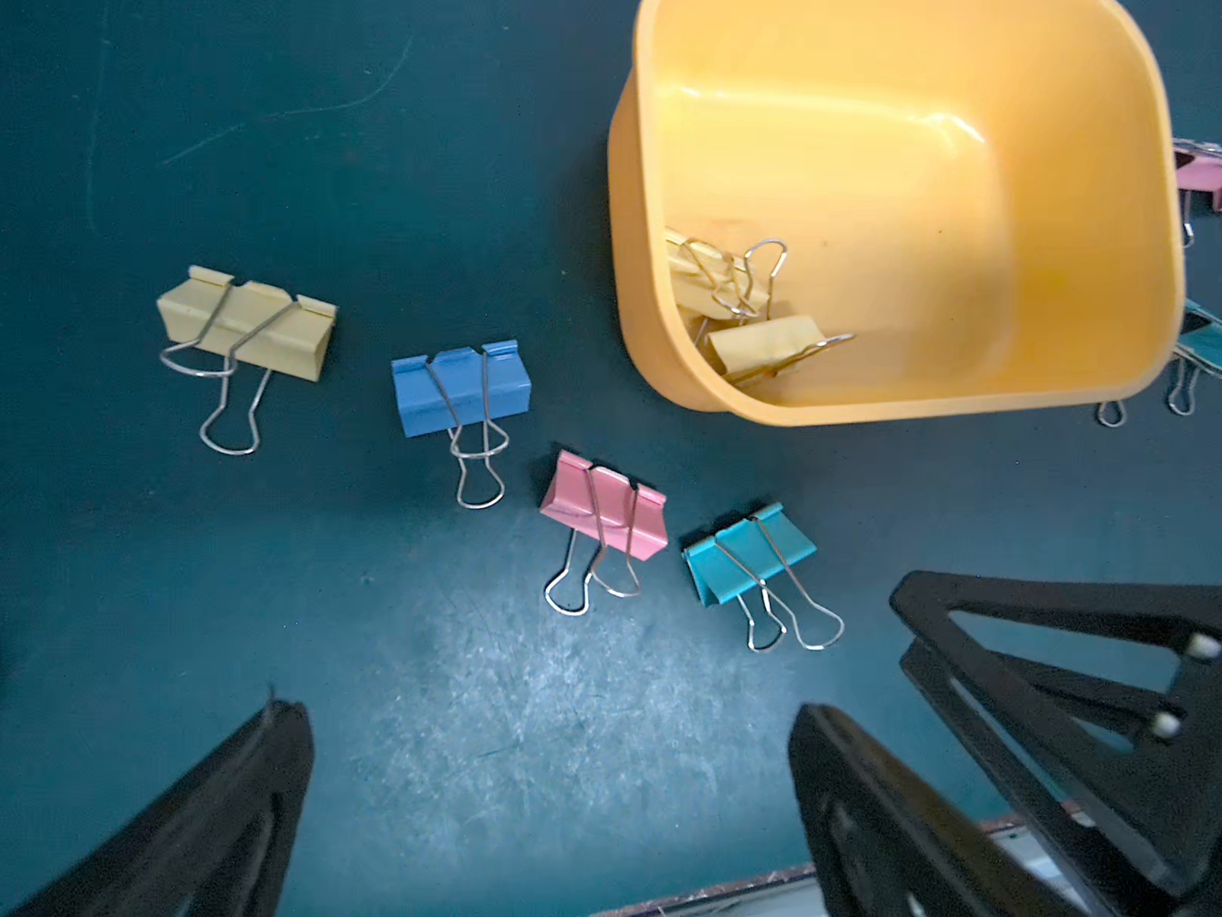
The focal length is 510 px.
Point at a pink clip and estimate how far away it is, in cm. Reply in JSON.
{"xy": [567, 504], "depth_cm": 20.4}
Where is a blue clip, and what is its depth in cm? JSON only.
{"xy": [454, 367], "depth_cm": 20.4}
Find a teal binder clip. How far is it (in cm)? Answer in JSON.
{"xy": [754, 549], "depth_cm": 23.0}
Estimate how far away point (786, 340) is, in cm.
21.6
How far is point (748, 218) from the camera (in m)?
0.239
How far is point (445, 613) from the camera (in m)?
0.207
